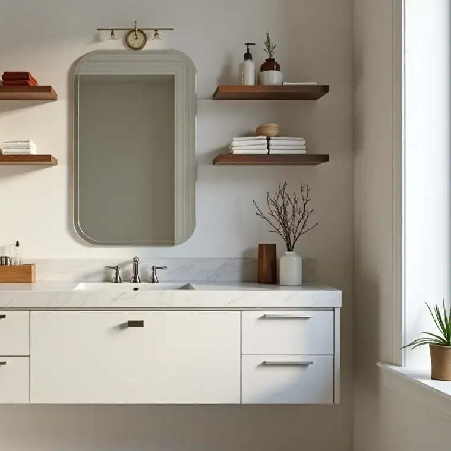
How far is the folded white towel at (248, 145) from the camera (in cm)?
295.9
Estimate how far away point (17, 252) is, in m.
3.104
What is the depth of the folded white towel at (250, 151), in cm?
295.7
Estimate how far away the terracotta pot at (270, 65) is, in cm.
299.6
